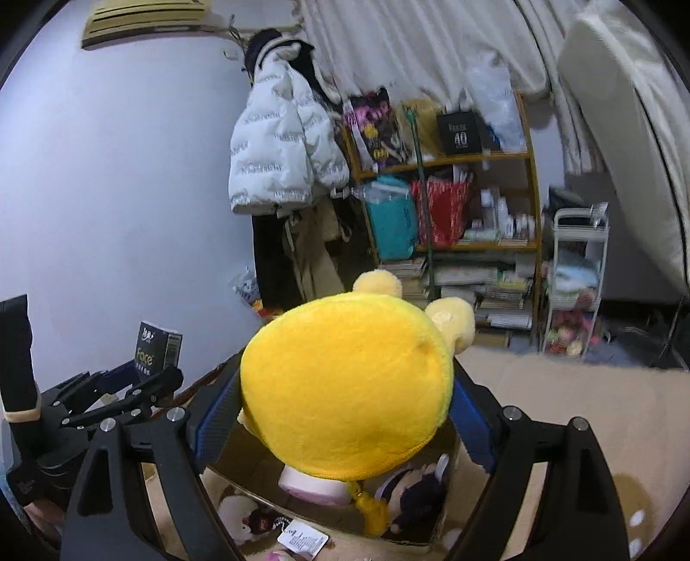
**distance from camera to the spot at pixel (158,101)? Tell me briefly.**
Around 804 mm.

**How far is the spot at pixel (503,373) from the spot at pixel (191,264)? Tell me briefly.**
1232 mm or so.

**How far is the spot at pixel (503,373) from where the picture was taken? Tell me briefly.**
Somewhere near 349 mm.

**Tell me how far into the scene the spot at pixel (349,313) sits, measured from the camera. Tell me briefly.**
Its depth is about 88 mm.

**depth from camera for the spot at pixel (153,360)
Tell me briefly.**
Maybe 176 mm.

